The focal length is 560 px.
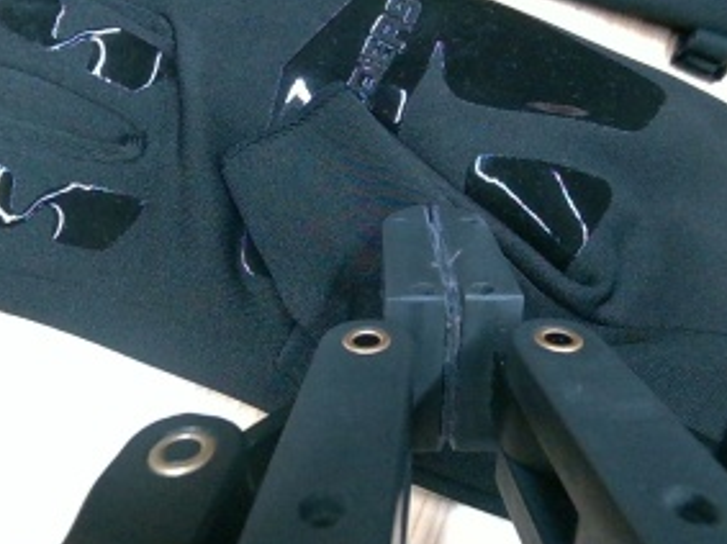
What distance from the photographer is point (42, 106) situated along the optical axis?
11.1 centimetres

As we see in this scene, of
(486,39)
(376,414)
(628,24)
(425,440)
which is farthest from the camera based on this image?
(628,24)

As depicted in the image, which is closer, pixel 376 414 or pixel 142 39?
pixel 376 414

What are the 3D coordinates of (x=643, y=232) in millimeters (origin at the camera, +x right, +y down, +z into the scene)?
(61, -9, 117)

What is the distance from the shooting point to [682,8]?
0.146 metres

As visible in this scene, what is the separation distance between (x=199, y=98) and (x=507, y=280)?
0.237 ft

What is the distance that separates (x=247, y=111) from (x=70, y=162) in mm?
35

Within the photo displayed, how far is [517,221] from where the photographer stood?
0.115 m

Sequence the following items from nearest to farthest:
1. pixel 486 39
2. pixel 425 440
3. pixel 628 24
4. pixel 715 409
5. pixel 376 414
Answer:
1. pixel 376 414
2. pixel 425 440
3. pixel 715 409
4. pixel 486 39
5. pixel 628 24

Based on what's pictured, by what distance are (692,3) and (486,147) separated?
3.22 inches

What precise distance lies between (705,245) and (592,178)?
0.092 ft

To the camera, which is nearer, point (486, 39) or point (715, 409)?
point (715, 409)

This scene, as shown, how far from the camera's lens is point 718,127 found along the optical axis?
0.129m

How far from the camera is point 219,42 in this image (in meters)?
0.117

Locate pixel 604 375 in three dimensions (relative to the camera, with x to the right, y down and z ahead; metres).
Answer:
(0.029, 0.012, 0.065)

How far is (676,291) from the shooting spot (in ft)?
0.372

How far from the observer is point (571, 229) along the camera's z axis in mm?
115

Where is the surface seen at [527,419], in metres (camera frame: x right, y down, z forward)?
(0.020, 0.018, 0.067)

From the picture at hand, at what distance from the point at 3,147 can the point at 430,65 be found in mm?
88

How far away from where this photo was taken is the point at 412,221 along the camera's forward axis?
0.332 feet

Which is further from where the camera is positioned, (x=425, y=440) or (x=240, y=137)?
(x=240, y=137)

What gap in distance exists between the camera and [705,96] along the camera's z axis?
13.7cm

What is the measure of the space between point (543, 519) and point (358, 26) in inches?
4.03
